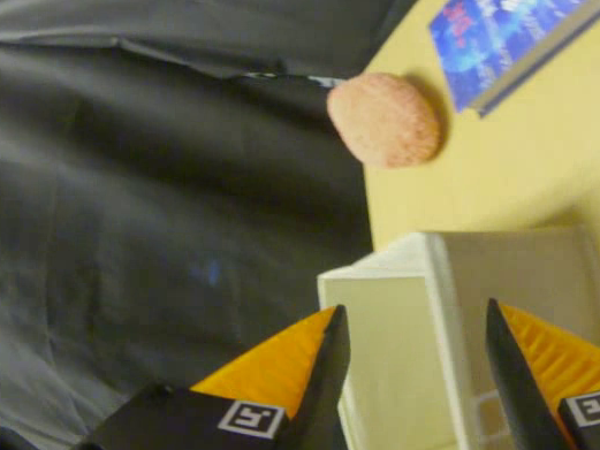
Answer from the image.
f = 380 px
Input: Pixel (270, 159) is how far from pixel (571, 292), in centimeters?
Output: Approximately 64.2 centimeters.
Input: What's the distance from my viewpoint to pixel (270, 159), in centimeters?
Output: Its depth is about 76.3 centimeters.
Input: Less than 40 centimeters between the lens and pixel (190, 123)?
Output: Nope.
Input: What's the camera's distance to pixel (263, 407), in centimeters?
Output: Depth: 8.4 centimeters.
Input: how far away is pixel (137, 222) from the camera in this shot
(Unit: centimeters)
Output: I'd say 66.6 centimeters.
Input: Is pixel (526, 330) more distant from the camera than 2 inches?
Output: Yep.
